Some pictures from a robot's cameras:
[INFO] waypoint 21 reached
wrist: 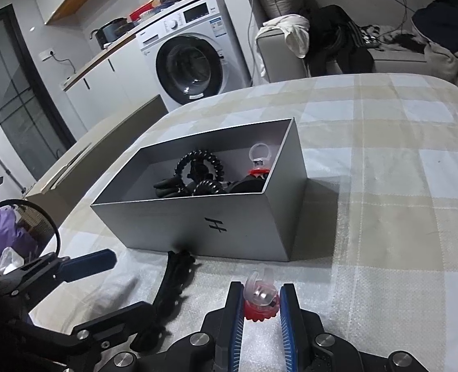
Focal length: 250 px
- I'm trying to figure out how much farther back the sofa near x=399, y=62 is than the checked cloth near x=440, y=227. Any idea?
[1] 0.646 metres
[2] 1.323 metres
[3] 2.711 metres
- 1
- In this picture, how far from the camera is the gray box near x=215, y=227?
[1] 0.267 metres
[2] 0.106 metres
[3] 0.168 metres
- 3
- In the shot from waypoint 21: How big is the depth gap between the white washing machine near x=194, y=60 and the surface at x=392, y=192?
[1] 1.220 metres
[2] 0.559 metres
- 1
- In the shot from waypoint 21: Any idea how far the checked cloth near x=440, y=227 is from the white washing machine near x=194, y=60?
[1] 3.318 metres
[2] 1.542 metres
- 2
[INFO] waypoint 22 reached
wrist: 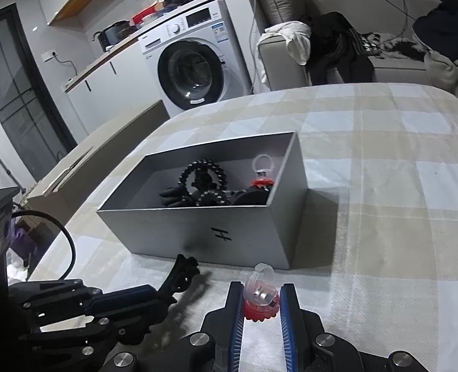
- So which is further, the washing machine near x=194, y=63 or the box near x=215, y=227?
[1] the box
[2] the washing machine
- 2
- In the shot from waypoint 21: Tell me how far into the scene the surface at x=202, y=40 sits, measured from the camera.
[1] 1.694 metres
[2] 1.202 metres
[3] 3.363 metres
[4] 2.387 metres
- 2
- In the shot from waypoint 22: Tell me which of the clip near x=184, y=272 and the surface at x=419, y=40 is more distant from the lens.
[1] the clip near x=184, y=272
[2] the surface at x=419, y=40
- 2
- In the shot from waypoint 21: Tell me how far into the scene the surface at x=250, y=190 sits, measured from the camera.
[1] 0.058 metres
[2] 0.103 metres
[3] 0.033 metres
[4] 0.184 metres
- 4
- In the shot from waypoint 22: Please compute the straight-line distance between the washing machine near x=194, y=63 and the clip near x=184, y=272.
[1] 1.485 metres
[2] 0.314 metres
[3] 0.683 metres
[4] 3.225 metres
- 1
